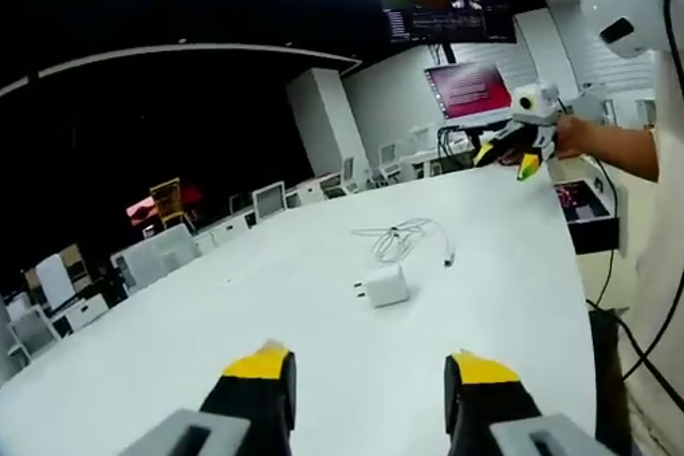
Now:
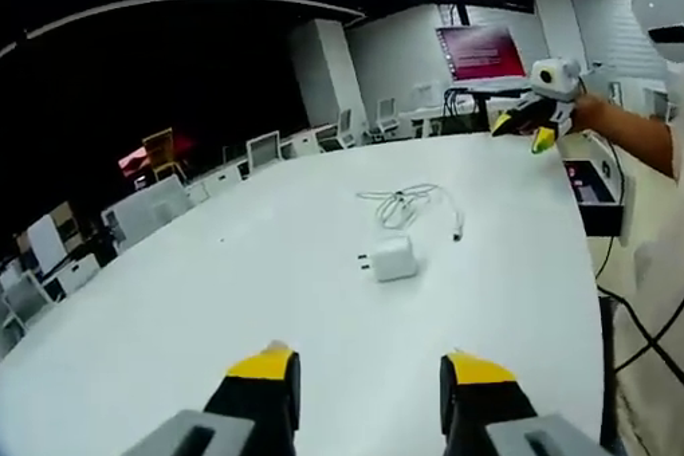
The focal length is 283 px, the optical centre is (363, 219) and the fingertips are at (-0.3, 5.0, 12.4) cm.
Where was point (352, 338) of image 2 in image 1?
[348, 358]
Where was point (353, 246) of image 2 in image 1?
[349, 277]
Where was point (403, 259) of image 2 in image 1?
[395, 285]
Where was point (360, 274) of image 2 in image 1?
[356, 302]
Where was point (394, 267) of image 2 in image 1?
[388, 293]
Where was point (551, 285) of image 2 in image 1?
[539, 296]
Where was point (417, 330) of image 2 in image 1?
[411, 347]
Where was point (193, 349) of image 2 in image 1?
[198, 375]
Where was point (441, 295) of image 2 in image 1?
[433, 315]
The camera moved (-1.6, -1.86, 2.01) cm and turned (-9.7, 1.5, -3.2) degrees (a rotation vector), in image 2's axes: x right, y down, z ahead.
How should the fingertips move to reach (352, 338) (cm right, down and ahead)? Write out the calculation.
Same point in image 1: (348, 358)
Lens distortion: too large to triangulate
Depth ~ 22.3 cm
Right of the camera ~ -1.0 cm
Down from the camera ~ 10.0 cm
From the fingertips = (right, down, depth) - fingertips = (-1.0, 10.0, 22.3) - (-0.3, 5.0, 12.4) = (-0.7, 5.0, 9.9) cm
Between the fingers? no
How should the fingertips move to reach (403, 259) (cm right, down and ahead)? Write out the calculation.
Same point in image 1: (395, 285)
Lens distortion: too large to triangulate
Depth ~ 26.9 cm
Right of the camera = (x - centre x) * depth / focal length = (403 - 363) * 26.9 / 283 = 3.8 cm
Down from the camera = (y - centre y) * depth / focal length = (259 - 219) * 26.9 / 283 = 3.8 cm
From the fingertips = (right, down, depth) - fingertips = (3.8, 3.8, 26.9) - (-0.3, 5.0, 12.4) = (4.1, -1.2, 14.5) cm
Between the fingers? no
